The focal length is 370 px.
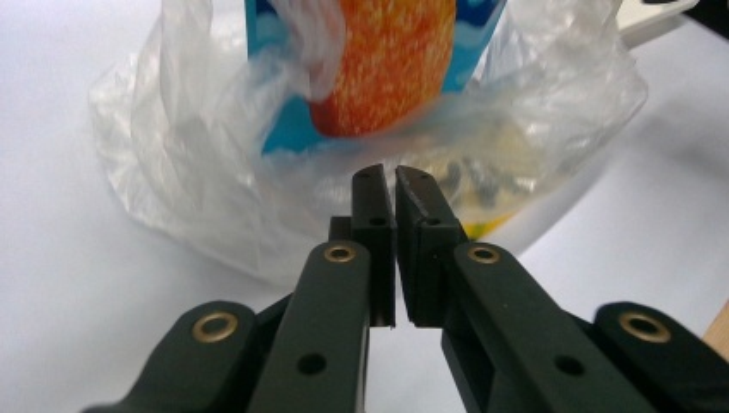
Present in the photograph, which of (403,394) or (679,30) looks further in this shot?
(679,30)

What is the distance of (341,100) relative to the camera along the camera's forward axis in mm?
171

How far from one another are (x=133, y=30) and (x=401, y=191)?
248mm

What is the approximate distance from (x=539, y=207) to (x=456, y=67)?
100mm

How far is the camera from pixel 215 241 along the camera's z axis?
17.1 cm

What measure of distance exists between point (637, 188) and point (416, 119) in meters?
0.18

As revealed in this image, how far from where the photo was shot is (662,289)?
21.0 centimetres

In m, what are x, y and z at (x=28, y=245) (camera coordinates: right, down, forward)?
(-0.143, 0.017, 0.157)

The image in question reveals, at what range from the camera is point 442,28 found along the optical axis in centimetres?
16.1

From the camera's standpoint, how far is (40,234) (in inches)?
6.33

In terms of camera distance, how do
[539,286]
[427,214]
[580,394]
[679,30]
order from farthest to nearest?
1. [679,30]
2. [427,214]
3. [539,286]
4. [580,394]

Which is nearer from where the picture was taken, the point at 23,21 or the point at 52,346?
the point at 52,346

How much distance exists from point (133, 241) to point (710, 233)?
34.7 centimetres

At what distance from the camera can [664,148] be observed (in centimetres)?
29.4

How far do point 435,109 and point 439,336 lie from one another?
0.12 meters

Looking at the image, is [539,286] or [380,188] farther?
[380,188]

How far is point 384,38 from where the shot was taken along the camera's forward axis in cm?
15.2

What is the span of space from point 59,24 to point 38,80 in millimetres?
54

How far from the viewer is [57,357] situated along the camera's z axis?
0.442ft

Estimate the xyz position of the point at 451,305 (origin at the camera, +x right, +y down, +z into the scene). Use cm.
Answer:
(1.8, 2.1, 7.7)

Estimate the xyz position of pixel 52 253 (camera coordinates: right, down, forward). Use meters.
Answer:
(-0.132, 0.020, 0.157)

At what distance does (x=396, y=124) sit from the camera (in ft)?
0.63

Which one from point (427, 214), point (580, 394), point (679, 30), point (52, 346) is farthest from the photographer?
point (679, 30)
